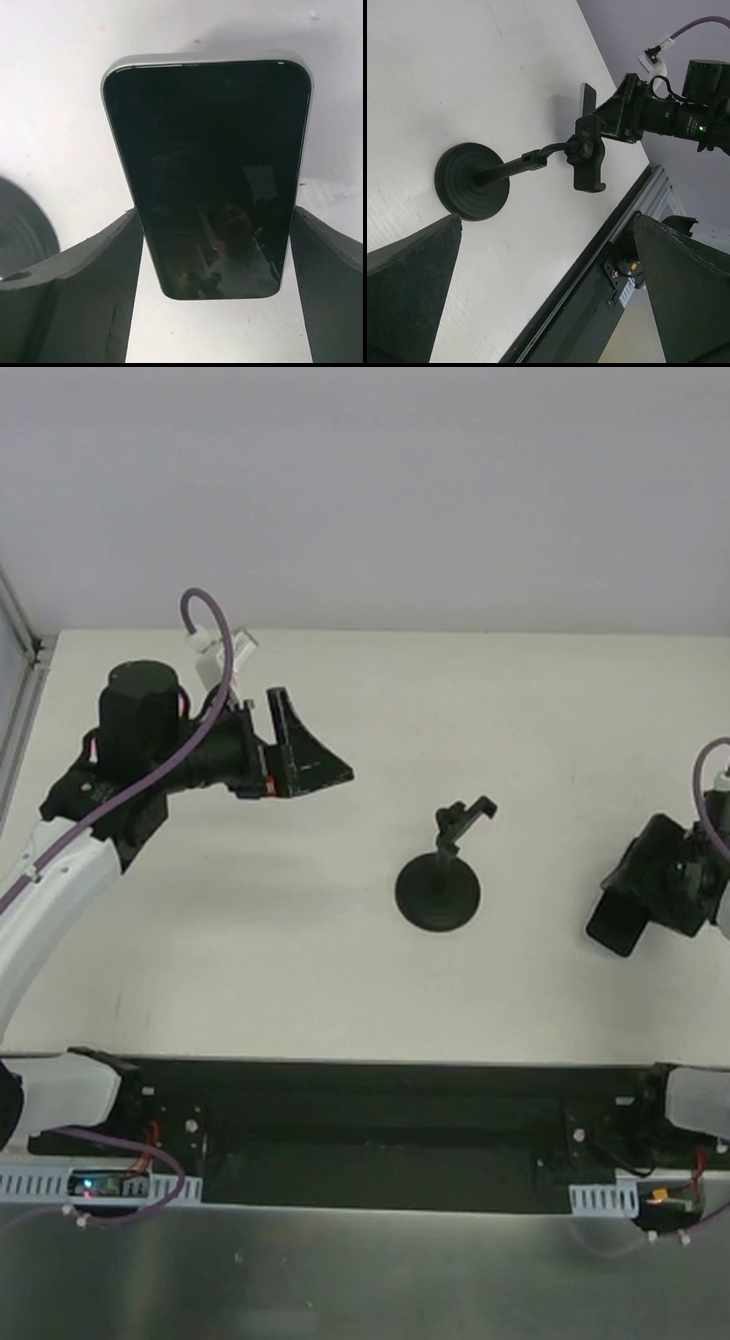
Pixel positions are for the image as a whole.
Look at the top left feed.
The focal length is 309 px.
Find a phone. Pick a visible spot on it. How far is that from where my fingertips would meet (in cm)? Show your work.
Where the fingertips would meet: at (217, 214), depth ≈ 14.9 cm
Phone: at (207, 174), depth ≈ 12.1 cm
Forward = object depth - fingertip depth = 12.1 - 14.9 = -2.8 cm
Right of the fingertips ≈ -0.3 cm
Down from the fingertips ≈ -1.9 cm
Distance = √(forward² + right² + down²) = √((-2.8)² + (-0.3)² + (-1.9)²) = 3.4 cm
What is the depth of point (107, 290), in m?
0.10
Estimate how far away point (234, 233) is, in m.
0.14
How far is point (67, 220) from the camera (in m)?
0.26
